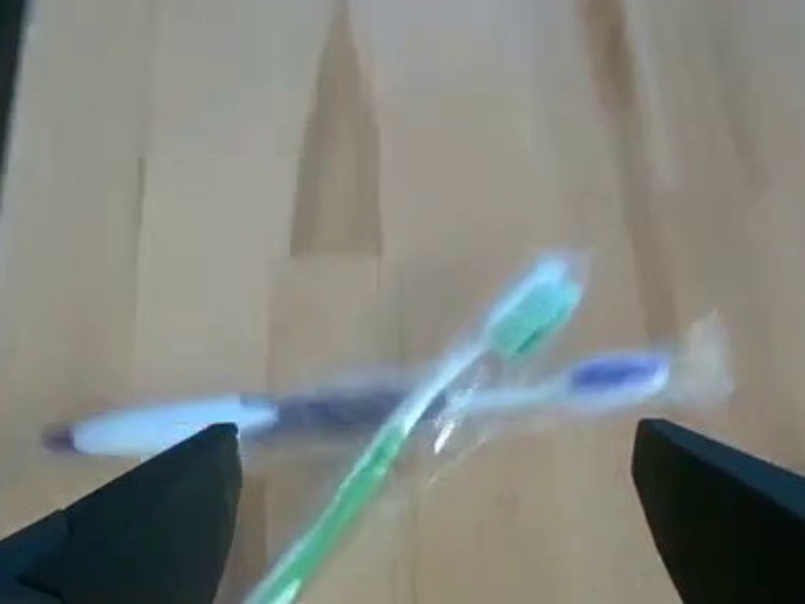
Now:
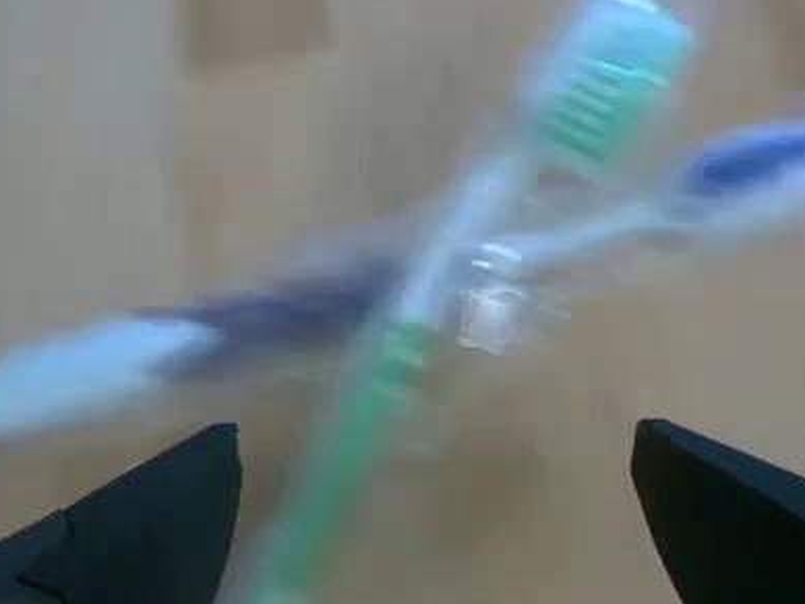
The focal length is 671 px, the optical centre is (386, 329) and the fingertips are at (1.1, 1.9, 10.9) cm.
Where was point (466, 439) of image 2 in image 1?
[422, 510]
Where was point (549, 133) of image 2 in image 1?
[498, 339]
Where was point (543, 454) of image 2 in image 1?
[469, 526]
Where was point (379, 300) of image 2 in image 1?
[383, 417]
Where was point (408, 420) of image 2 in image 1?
[389, 492]
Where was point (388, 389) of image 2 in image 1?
[379, 471]
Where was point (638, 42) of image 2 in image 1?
[552, 299]
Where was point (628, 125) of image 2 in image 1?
[541, 341]
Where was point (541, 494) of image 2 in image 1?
[465, 551]
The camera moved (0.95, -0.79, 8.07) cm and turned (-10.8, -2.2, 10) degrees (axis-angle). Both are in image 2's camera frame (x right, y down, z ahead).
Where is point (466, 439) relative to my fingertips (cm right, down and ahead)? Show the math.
Match in image 1: (422, 510)
Lens distortion: small
With the camera's turn undone = (422, 510) rotated by (10.8, 2.2, -10) degrees = (466, 370)
Parallax in y = 370 − 439 = -69 px
Pixels from centre = 370 − 329 = 41 px
Depth = (focal length × move down − pixels from centre × move ahead) / parallax = (671 × (-0.79) − 41 × 8.07) / (-69) = (-530.09 − 330.87) / (-69) = -860.96 / (-69) = 12.5 cm
Right of the camera = (x − centre x) × depth / focal length = (466 − 386) × 12.5 / 671 = 1.5 cm
Down from the camera = (y − centre y) × depth / focal length = (439 − 329) × 12.5 / 671 = 2.0 cm
Offset = (right, down, depth) − fingertips = (1.5, 2.0, 12.5) − (1.1, 1.9, 10.9) = (0.4, 0.1, 1.6) cm
Between the fingers? maybe
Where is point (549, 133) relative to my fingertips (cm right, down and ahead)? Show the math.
Match in image 1: (498, 339)
Lens distortion: small
With the camera's turn undone = (498, 339) rotated by (10.8, 2.2, -10) degrees = (516, 189)
Parallax in y = 189 − 133 = 56 px
Pixels from centre = 189 − 329 = -140 px
Depth = (focal length × move down − pixels from centre × move ahead) / parallax = (671 × (-0.79) − (-140) × 8.07) / 56 = (-530.09 − (-1129.8)) / 56 = 599.71 / 56 = 10.7 cm
Right of the camera = (x − centre x) × depth / focal length = (549 − 386) × 10.7 / 671 = 2.6 cm
Down from the camera = (y − centre y) × depth / focal length = (133 − 329) × 10.7 / 671 = -3.1 cm
Offset = (right, down, depth) − fingertips = (2.6, -3.1, 10.7) − (1.1, 1.9, 10.9) = (1.5, -5.0, -0.2) cm
Between the fingers? no
